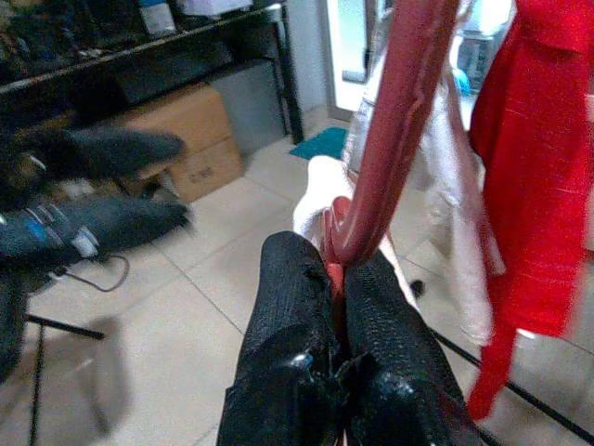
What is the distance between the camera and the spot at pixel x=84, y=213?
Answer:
14.7 cm
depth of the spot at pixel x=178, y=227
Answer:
16.8 cm
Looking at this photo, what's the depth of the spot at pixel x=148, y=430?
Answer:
95.4 cm
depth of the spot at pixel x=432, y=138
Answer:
45.7 cm
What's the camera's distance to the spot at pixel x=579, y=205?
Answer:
35.9 cm
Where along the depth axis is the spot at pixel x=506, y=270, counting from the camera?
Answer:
52.6 cm
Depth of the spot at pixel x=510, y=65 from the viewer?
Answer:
48.5 cm
